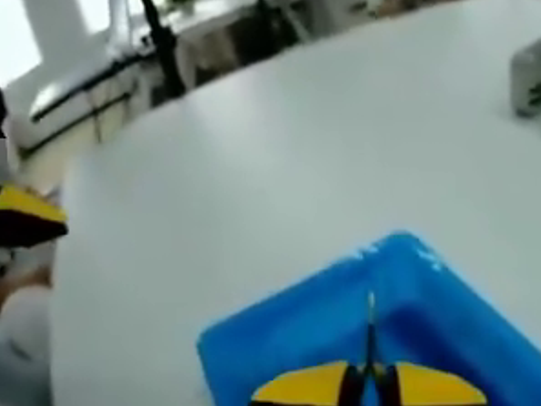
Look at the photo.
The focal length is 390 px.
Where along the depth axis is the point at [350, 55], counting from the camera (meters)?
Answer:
0.639
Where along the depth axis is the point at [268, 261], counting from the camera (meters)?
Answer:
0.293
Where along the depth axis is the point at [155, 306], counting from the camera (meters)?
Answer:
0.292
